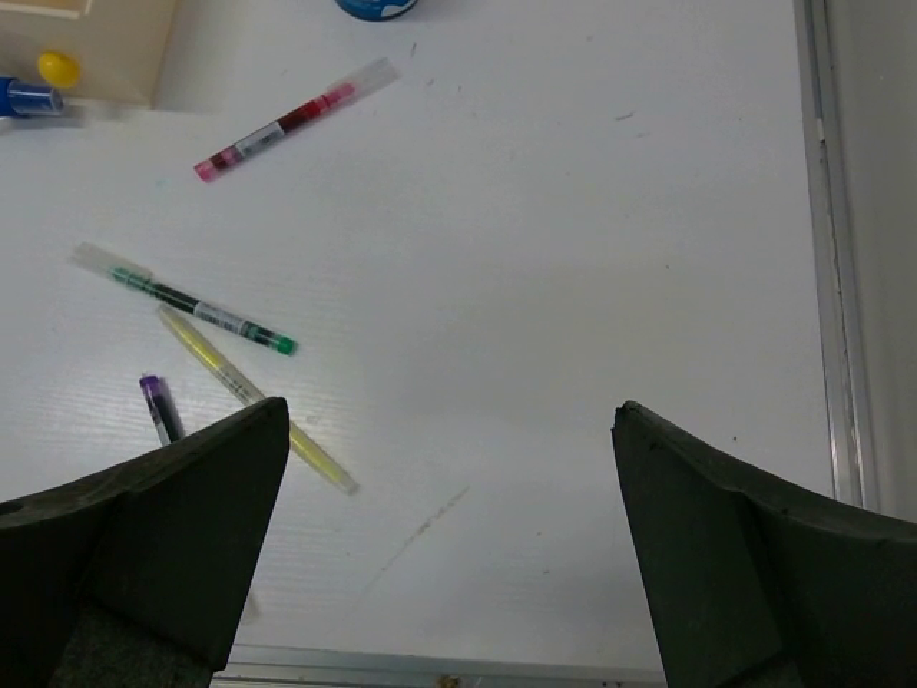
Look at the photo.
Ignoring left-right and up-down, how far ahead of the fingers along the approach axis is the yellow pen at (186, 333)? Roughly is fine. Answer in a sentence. Moving straight along its axis, the tool tip reaches the level of the yellow pen at (186, 333) after 128 mm.
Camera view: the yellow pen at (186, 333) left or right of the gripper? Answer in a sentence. In the photo, the yellow pen at (186, 333) is found to the left of the gripper.
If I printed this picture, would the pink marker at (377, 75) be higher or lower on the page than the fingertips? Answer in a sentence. In the picture, the pink marker at (377, 75) appears higher than the fingertips.
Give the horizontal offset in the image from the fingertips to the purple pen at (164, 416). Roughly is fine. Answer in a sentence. The lateral offset of the purple pen at (164, 416) from the gripper fingertips is 164 mm to the left.
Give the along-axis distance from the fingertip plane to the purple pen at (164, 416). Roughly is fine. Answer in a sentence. The axial distance from the jaws to the purple pen at (164, 416) is 84 mm.
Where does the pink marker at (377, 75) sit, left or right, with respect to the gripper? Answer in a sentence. Measured against the claw, the pink marker lies left.
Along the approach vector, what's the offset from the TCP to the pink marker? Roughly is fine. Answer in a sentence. Measured along the approach axis, the fingertips are short of the pink marker by 290 mm.
